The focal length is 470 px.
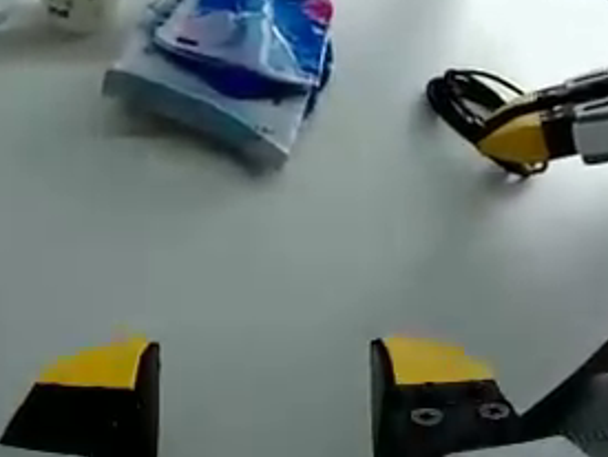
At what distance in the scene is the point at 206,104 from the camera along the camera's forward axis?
219mm

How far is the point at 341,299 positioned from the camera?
209 mm

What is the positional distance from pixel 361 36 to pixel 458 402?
0.334 metres

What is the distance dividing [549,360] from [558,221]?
0.115 m

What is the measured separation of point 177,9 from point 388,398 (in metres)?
0.240

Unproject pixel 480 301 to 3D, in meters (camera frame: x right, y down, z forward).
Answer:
(0.093, 0.041, 0.233)

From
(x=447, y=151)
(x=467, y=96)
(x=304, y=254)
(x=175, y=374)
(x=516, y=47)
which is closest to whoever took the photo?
(x=175, y=374)

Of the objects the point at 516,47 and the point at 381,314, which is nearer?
the point at 381,314

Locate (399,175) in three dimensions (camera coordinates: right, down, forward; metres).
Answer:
(0.056, -0.030, 0.271)

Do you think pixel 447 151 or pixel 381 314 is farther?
pixel 447 151

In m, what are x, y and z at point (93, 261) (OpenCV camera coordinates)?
(-0.085, 0.016, 0.178)

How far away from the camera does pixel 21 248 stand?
0.169 m

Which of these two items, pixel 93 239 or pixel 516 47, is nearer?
pixel 93 239

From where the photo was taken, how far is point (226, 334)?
18.2 centimetres

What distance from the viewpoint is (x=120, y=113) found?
22.9 centimetres

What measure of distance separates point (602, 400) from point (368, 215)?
173 mm

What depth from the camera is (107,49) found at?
0.254 metres

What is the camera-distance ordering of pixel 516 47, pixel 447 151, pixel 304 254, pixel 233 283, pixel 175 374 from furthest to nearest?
1. pixel 516 47
2. pixel 447 151
3. pixel 304 254
4. pixel 233 283
5. pixel 175 374

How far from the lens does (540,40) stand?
0.524 meters

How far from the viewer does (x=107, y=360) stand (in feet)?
0.332

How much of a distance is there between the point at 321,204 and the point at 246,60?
3.58 inches

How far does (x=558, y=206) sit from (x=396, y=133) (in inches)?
5.36

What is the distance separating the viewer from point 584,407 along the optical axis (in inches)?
8.25
